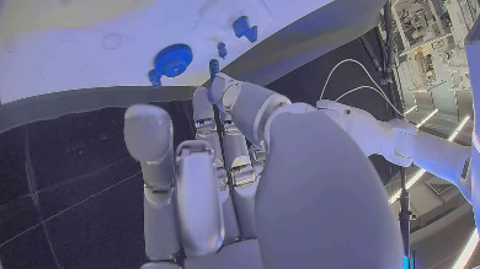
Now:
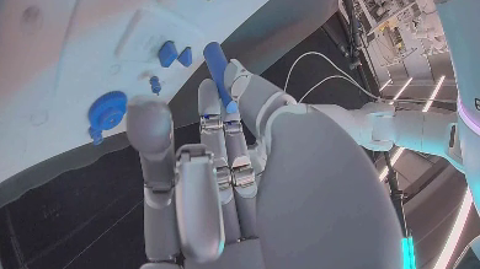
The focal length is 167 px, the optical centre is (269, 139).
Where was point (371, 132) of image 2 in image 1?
[393, 145]
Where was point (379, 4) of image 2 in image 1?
[415, 27]
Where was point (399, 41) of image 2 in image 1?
[430, 69]
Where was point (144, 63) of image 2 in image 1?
[219, 28]
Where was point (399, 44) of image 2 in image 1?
[429, 73]
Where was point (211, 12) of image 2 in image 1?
[282, 3]
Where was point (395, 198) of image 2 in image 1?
[404, 217]
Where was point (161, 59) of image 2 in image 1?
[235, 29]
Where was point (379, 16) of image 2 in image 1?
[414, 39]
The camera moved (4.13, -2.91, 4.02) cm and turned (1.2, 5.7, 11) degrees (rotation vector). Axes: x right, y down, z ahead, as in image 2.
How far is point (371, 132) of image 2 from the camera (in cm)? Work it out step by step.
Match in image 1: (393, 145)
Lens distortion: too large to triangulate
Depth ≈ 37.6 cm
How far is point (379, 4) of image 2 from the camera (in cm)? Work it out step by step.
Match in image 1: (415, 27)
Lens distortion: too large to triangulate
Depth ≈ 260.5 cm
